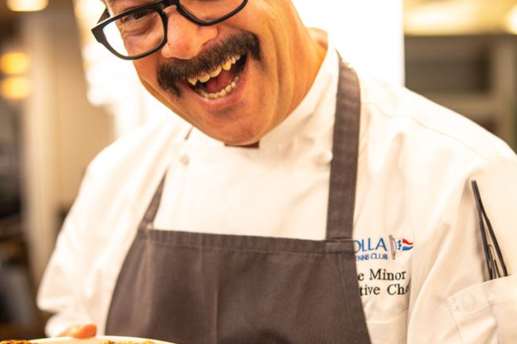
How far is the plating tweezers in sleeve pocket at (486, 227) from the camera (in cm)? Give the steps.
Edges: (475, 180), (495, 279)
Physical size ≈ 11.2 cm
Apparent size = √((495 − 475)² + (279 − 180)²) = 101 px
Focal length ≈ 660 px
Distance = focal length × physical size / apparent size = 660 × 11.2 / 101 = 73.2 cm
